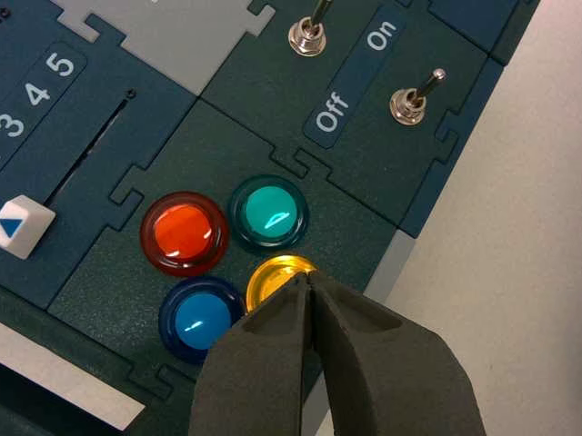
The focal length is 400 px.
Point to the teal button, then give the depth in centimetres. If it isn't there, say not visible.
(267, 210), 15 cm
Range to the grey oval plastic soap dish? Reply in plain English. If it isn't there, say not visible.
not visible
Say how far the red-orange button at pixel (184, 232) is from the point at (248, 113). Reply in plain English. If it isn't there, say not visible.
Around 6 cm, point to point.
Looking at this photo, what's the depth of the point at (251, 335)? Reply in plain English.
It's roughly 9 cm from the lens.
Does the photo show a yellow button? True or false?
True
How far does the camera sit from the point at (478, 366)? Reply in plain English.
About 26 cm.
Find the distance between the blue button and the camera. Reply in plain English. If it isn't there, say not visible.
Estimated at 14 cm.
